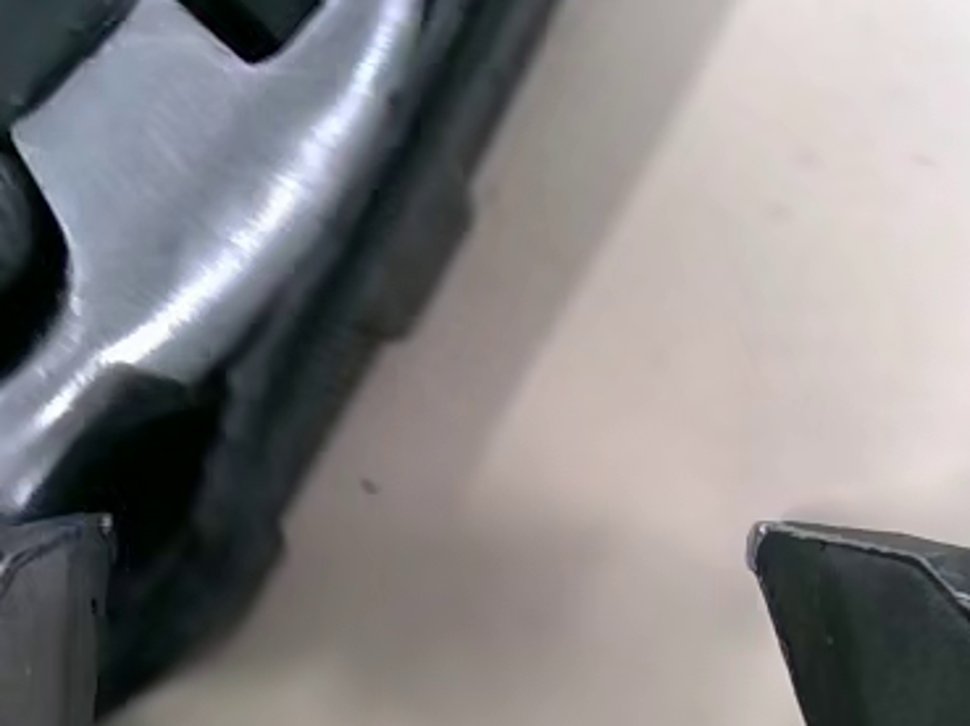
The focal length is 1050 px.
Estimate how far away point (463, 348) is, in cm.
11.8
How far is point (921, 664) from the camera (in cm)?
7.9
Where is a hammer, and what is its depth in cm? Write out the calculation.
Pixel: (198, 240)
Edge pixels: (20, 121), (302, 309)
Apparent span = sqrt((302 - 20)^2 + (309 - 121)^2) = 339 px
True span ≈ 3.6 cm
Depth = focal length * true span / apparent span = 1050 * 3.6 / 339 = 11.2 cm
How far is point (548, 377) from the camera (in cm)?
11.7
